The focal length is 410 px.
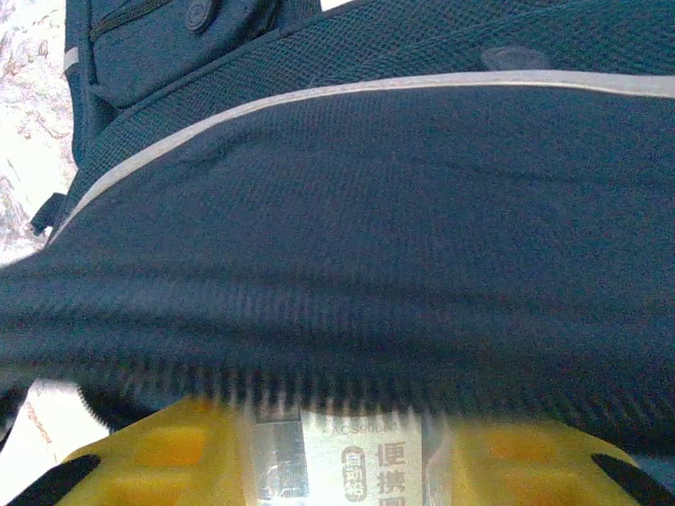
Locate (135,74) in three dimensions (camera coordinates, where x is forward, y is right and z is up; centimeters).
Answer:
(20.8, -10.4, 9.1)

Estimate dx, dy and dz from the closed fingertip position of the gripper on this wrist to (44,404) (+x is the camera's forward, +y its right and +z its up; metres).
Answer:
(0.215, -0.225, -0.080)

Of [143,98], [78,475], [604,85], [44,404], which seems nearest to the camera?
[78,475]

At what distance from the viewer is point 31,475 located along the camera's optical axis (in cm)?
30.9

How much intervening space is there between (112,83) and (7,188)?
8.52 inches

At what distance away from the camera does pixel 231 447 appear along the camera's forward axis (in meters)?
0.067

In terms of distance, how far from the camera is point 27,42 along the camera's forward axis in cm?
35.6

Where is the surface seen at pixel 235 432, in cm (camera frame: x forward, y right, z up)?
(7.1, -1.8, -3.1)

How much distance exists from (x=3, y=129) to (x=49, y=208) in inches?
4.30

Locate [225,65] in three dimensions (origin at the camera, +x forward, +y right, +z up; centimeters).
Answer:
(17.3, -4.8, 7.9)

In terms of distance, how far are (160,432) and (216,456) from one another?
15 mm

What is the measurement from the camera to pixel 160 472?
6.0 centimetres

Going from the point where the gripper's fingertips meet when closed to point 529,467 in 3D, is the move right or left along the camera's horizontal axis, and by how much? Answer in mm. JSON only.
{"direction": "right", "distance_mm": 27}

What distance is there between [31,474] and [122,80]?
301mm

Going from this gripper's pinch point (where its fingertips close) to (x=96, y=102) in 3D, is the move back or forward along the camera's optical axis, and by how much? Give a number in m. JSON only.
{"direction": "forward", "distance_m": 0.128}

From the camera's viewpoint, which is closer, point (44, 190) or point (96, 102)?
point (96, 102)

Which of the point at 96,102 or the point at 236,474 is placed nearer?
the point at 236,474

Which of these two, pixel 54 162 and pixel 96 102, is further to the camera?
pixel 54 162

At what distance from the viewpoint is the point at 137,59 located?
209 millimetres

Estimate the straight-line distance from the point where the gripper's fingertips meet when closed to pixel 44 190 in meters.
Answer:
0.348

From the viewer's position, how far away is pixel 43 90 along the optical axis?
34.2 cm

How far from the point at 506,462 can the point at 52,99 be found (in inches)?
16.19

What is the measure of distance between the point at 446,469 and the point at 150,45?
0.227 m

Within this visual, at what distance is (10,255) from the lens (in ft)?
1.125

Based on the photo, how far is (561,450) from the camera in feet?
0.209

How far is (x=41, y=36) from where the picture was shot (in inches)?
13.73

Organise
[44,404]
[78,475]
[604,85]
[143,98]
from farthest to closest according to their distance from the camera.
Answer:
[44,404], [143,98], [604,85], [78,475]
